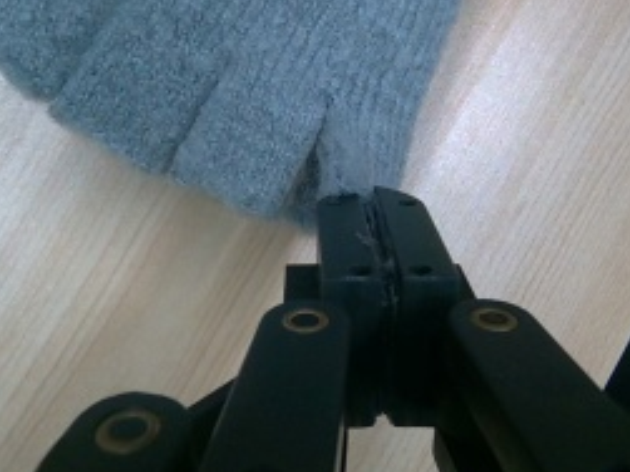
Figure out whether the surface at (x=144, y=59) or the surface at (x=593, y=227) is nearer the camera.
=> The surface at (x=144, y=59).
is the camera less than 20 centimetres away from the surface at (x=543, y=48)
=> Yes.
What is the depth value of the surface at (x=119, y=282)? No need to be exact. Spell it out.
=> Fourteen centimetres.
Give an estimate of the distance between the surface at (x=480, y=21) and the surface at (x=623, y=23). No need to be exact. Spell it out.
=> Five centimetres.
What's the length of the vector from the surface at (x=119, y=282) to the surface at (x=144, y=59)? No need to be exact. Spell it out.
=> Six centimetres.
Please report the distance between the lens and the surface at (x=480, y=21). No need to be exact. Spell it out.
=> Fifteen centimetres.
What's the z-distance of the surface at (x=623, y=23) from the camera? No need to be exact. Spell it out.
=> Sixteen centimetres.
